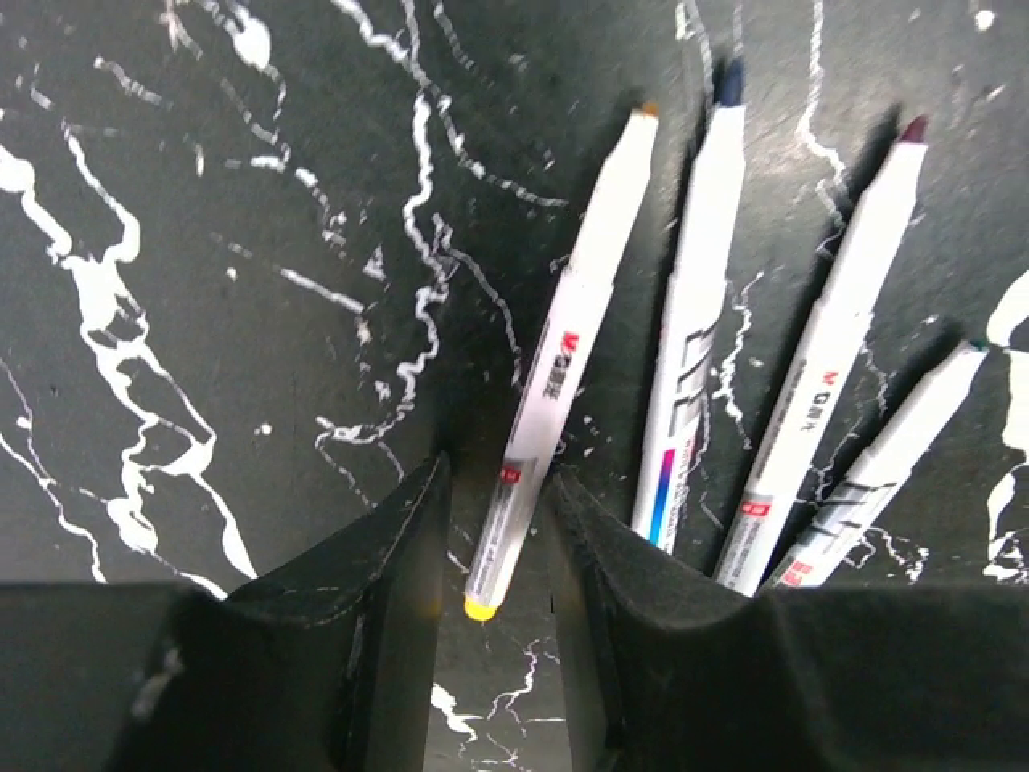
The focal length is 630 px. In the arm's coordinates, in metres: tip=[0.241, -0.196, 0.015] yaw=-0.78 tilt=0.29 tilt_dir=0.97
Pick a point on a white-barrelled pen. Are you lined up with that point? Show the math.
White-barrelled pen: pixel (695, 293)
Going straight down, the gripper lands at: (495, 470)
Error right in the picture: about 0.037 m
Error up in the picture: about 0.051 m
Picture right, in the arm's axes = (cos(yaw), sin(yaw)) = (cos(-0.78), sin(-0.78)) = (0.711, -0.703)
Picture up, in the arm's axes = (-sin(yaw), cos(yaw)) = (0.703, 0.711)
Move = error right * picture right + error up * picture up = 0.037 * (0.711, -0.703) + 0.051 * (0.703, 0.711) = (0.062, 0.010) m
New position = tip + move = (0.241, -0.196) + (0.062, 0.010) = (0.303, -0.186) m
Length of the move = sqrt(0.062^2 + 0.010^2) = 0.063 m
Lined up (within 0.02 m)? 0.063 >= 0.02, so no
